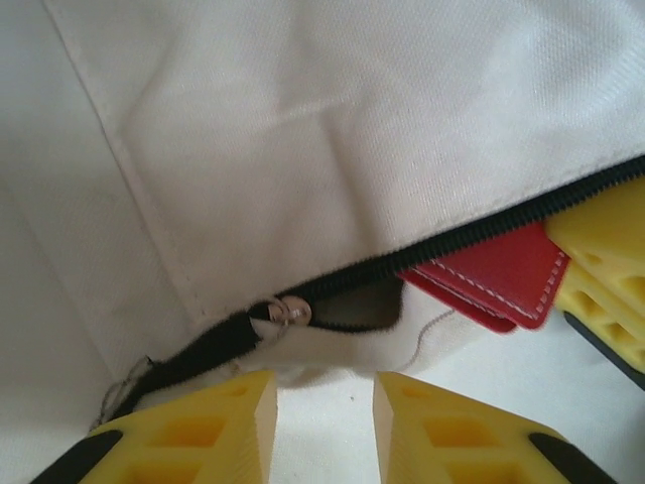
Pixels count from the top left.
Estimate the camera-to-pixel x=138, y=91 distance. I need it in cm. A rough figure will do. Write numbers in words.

eleven centimetres

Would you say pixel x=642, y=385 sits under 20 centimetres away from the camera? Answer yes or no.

yes

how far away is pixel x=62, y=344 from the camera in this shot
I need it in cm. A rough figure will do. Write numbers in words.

twelve centimetres

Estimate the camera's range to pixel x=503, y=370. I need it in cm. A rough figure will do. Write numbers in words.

sixteen centimetres

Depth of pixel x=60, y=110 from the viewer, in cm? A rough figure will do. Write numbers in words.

eleven centimetres

